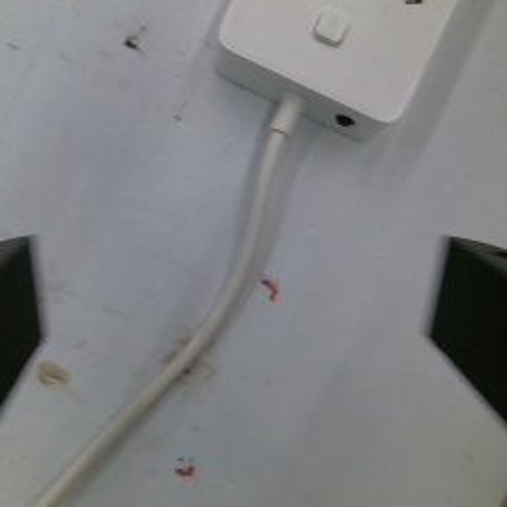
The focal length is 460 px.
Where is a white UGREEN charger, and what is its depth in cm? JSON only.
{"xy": [339, 51], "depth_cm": 19.2}
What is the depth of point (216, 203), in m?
0.221
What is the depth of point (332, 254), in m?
0.220
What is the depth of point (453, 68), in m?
0.220
